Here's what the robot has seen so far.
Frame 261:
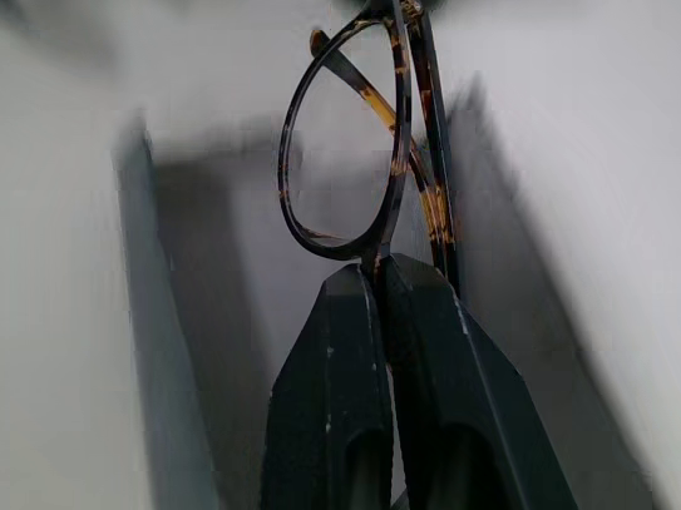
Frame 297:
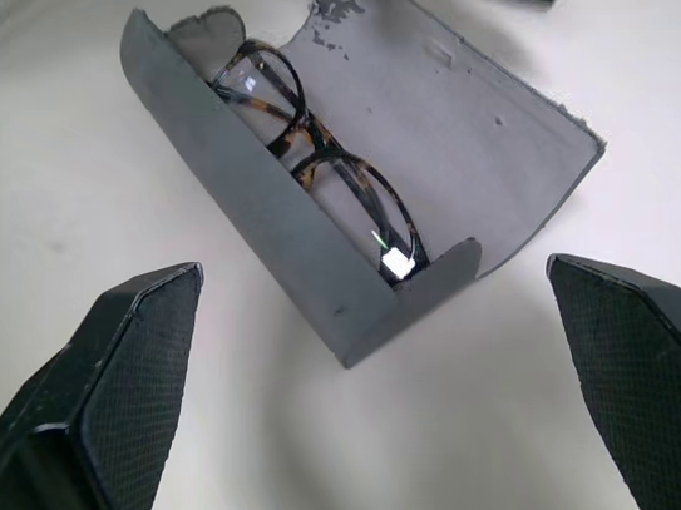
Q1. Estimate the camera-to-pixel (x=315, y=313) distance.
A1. 15.1 cm, roughly.

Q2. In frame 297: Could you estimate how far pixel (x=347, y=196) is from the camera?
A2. I'd say 19.4 cm.

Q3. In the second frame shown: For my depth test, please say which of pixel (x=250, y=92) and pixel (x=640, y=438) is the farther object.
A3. My answer is pixel (x=250, y=92).

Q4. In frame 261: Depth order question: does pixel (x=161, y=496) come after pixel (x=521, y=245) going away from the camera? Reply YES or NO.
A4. NO

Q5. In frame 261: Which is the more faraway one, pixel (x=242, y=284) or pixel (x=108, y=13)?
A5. Farther: pixel (x=108, y=13)

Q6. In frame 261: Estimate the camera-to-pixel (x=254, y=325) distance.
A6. Looks like 15.0 cm.

